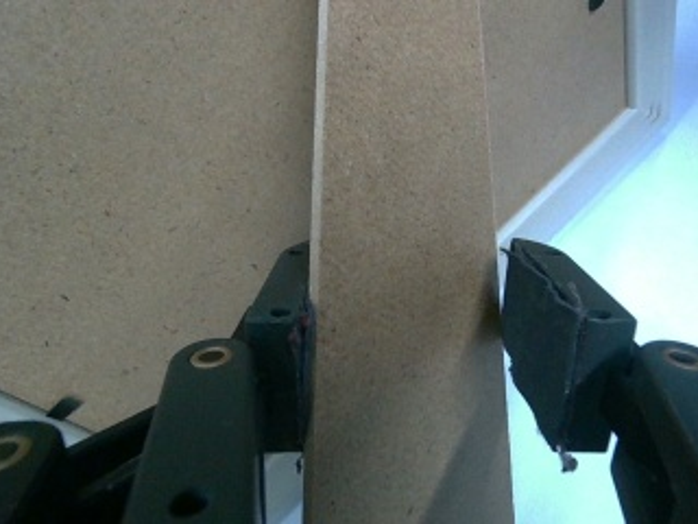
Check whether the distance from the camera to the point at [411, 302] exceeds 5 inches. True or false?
false
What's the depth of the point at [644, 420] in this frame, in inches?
2.4 inches
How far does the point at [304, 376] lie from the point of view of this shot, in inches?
3.0 inches
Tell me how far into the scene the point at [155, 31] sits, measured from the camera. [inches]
4.1 inches
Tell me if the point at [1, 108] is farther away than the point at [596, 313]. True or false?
true
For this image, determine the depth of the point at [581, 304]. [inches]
2.8 inches
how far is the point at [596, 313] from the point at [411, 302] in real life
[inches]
1.2 inches
